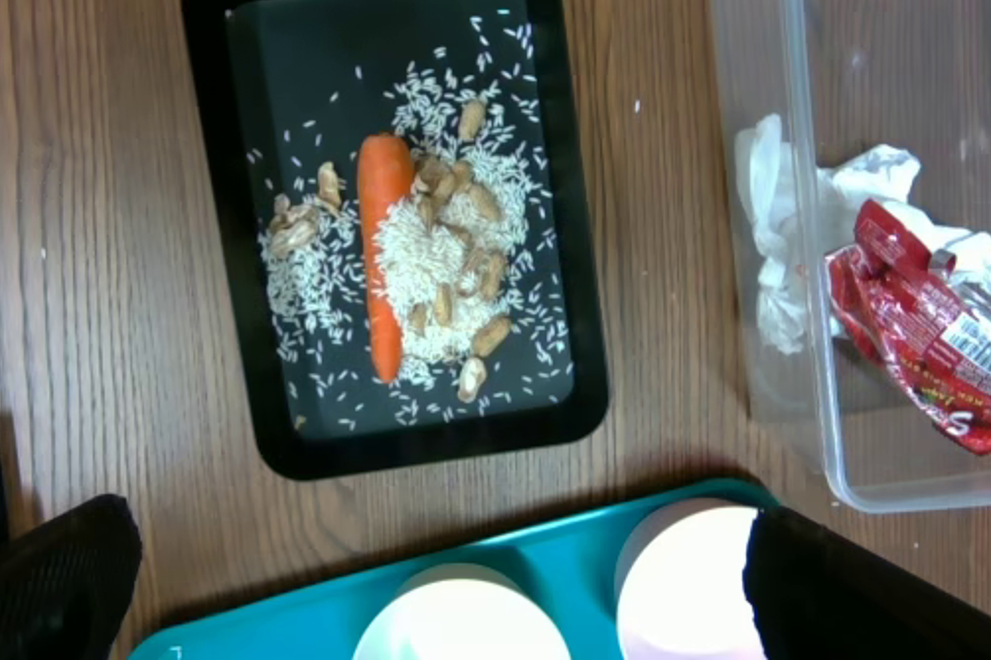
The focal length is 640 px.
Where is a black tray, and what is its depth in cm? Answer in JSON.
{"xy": [237, 246], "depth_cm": 35.6}
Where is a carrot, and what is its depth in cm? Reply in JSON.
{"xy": [383, 184], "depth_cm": 33.0}
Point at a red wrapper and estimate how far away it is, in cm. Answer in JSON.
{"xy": [926, 325], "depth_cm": 30.4}
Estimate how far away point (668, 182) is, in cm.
36.4
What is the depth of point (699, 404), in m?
0.376
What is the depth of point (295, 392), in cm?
36.8
